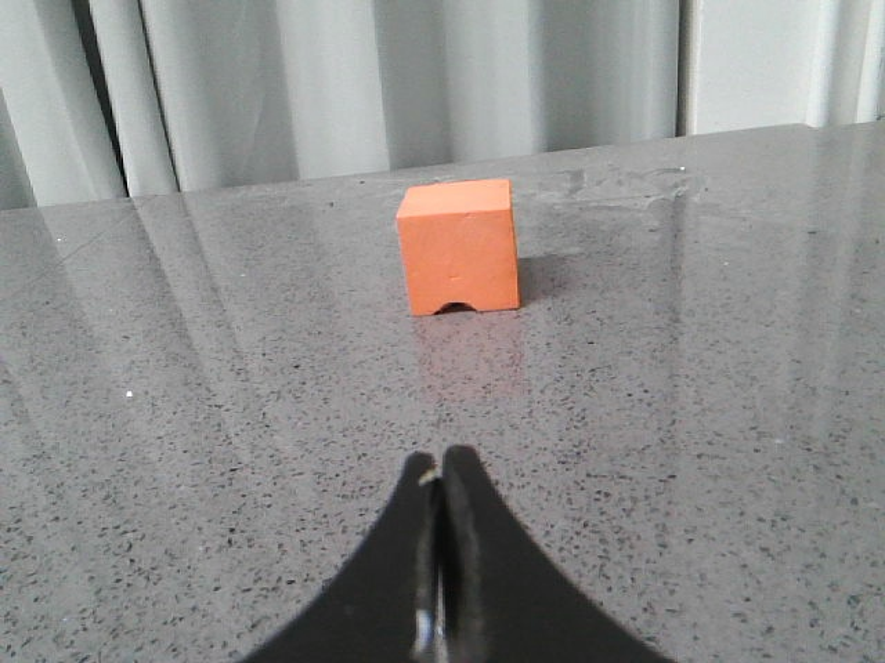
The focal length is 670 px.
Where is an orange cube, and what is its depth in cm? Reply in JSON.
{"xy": [459, 245], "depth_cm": 35.5}
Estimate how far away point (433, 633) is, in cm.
6.8
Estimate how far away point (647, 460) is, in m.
0.243
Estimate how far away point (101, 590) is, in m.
0.218
